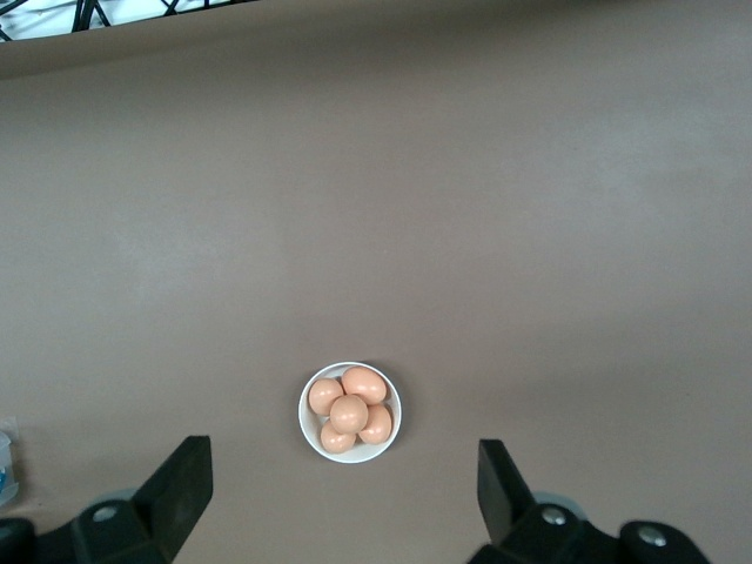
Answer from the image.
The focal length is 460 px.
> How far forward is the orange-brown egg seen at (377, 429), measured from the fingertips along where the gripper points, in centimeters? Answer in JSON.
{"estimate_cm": 34.0}
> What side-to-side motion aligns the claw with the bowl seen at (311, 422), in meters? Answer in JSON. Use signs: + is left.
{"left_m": 0.065}
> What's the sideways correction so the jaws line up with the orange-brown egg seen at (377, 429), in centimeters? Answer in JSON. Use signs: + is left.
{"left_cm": -1.3}
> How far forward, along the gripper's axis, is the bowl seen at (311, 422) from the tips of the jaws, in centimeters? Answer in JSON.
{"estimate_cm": 35.9}
